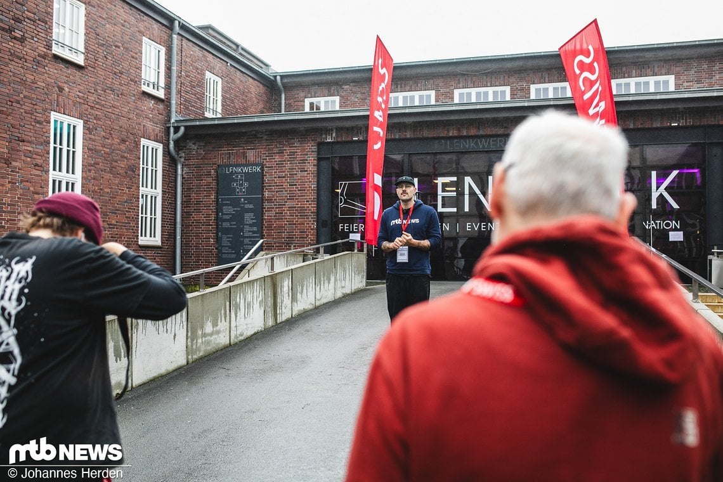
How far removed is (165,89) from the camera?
17484 millimetres

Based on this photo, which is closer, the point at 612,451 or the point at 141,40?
the point at 612,451

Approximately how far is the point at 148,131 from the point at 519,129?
1679 centimetres

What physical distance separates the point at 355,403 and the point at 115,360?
105 inches

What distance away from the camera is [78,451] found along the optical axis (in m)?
2.24

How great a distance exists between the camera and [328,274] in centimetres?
1228

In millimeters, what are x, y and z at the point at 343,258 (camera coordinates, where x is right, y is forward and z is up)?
(-388, 13133, -374)

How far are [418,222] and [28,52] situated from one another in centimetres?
1082

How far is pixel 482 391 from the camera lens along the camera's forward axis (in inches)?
41.8

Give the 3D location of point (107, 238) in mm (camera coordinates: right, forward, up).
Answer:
(-6097, 14695, 53)

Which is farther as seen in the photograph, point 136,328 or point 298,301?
point 298,301

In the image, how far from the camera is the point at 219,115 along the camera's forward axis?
2053 cm

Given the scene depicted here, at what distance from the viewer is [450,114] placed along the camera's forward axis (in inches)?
598

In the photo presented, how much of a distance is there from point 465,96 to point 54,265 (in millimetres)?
21226

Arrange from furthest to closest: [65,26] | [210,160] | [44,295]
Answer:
[210,160], [65,26], [44,295]

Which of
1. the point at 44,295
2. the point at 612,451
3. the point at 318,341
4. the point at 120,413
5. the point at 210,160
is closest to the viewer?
the point at 612,451

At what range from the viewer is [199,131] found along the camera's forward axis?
17219mm

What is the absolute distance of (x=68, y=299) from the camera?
2225 millimetres

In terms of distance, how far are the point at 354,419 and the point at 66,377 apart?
381 cm

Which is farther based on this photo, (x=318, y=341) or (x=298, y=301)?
(x=298, y=301)

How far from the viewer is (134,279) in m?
2.33

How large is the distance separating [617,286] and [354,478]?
591mm

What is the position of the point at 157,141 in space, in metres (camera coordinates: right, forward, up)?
(-5.65, 16.95, 2.77)
